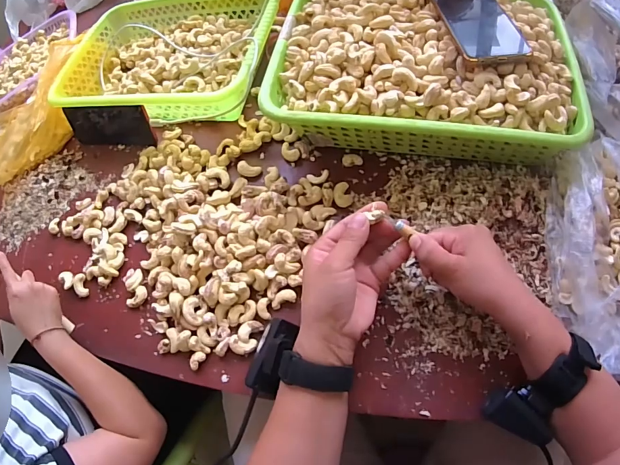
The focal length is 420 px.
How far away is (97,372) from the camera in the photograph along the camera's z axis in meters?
0.378

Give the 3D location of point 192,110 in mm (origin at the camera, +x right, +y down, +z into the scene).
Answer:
(-154, -159, 514)

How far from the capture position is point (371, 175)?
18.24 inches

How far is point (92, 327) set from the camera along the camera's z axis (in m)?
0.441

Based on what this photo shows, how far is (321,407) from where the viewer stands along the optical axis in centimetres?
32.2

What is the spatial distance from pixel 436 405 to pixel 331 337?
0.126m

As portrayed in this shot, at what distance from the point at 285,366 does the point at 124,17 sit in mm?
631

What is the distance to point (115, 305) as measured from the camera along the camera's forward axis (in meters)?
0.444

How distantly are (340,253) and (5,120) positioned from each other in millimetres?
641

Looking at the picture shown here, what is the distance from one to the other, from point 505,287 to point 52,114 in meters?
0.638

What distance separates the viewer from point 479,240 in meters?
0.325

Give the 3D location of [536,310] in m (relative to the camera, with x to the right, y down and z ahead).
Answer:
(0.183, 0.065, 0.297)

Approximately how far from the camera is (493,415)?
12.23 inches

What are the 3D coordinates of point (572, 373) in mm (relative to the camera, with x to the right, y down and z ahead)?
(214, 117, 277)

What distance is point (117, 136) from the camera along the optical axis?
0.576 m

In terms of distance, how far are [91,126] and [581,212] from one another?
700 millimetres

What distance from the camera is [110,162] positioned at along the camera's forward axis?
1.789ft

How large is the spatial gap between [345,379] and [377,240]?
129mm
